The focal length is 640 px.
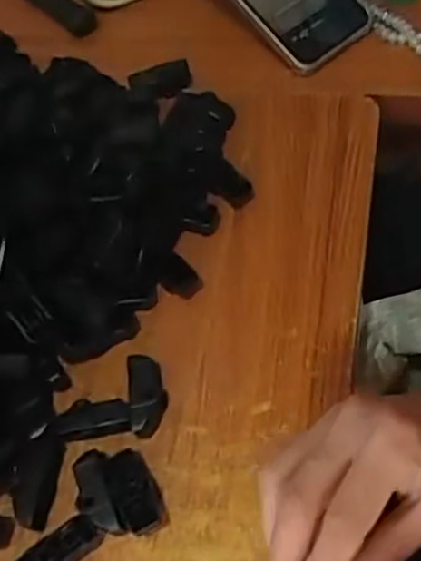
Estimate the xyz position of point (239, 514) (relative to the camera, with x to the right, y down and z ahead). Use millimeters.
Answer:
(16, 126, 338)

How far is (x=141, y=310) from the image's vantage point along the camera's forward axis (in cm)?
41.5

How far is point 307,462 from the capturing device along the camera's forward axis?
0.859 ft

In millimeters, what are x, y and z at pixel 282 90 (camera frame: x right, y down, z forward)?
(56, -144, 493)

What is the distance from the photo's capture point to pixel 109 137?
446 millimetres

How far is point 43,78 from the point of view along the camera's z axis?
525 millimetres

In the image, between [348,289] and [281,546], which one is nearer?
[281,546]

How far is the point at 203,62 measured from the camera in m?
0.524

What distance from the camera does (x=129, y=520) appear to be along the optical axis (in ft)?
1.085

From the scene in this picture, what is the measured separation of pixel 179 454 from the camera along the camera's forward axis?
1.190 ft

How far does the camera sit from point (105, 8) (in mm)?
574

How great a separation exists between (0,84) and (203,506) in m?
0.361

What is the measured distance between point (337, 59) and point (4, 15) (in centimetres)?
30.2

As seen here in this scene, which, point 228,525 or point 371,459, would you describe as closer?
point 371,459

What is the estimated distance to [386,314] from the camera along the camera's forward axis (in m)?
0.514

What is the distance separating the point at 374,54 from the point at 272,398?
0.294 meters

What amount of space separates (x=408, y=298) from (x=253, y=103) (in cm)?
19.4

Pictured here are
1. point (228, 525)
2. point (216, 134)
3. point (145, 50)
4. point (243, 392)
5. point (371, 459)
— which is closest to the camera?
point (371, 459)

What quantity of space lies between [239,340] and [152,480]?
9.6 cm

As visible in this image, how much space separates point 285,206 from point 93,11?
0.266 meters

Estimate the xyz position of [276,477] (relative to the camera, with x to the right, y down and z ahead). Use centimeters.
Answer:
(2.8, 8.4, 26.7)

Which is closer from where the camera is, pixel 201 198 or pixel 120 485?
pixel 120 485

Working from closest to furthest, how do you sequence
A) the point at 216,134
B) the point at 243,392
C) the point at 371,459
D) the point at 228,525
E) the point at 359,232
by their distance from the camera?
the point at 371,459 → the point at 228,525 → the point at 243,392 → the point at 359,232 → the point at 216,134
